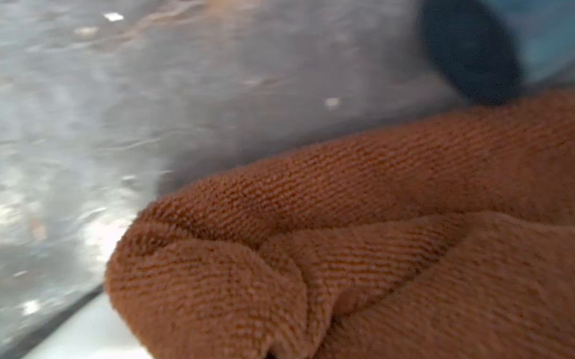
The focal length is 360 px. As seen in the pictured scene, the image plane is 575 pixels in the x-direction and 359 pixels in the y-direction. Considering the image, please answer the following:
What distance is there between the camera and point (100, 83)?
84 mm

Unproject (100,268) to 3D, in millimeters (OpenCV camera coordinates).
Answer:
(-54, 24, 99)

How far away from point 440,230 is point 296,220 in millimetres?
34

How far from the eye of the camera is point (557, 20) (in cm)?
6.8

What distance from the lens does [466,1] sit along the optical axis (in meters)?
0.071

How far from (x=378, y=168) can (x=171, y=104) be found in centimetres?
5.4

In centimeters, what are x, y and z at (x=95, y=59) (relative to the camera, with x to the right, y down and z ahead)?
(-4.8, -2.8, 8.2)

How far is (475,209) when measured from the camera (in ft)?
0.337

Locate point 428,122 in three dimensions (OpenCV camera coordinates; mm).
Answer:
(34, -14, 97)

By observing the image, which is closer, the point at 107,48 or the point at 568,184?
the point at 107,48

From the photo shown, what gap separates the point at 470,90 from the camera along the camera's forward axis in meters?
0.085

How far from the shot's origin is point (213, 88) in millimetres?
89

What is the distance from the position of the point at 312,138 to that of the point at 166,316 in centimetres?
5.4

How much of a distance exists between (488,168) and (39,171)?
0.116 m

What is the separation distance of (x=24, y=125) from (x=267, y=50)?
66 millimetres

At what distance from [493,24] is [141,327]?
0.086 metres

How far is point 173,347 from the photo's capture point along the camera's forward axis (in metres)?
0.072

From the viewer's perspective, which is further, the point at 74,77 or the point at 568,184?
the point at 568,184

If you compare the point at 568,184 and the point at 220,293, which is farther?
the point at 568,184

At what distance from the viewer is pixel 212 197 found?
86mm

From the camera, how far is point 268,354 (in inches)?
3.41
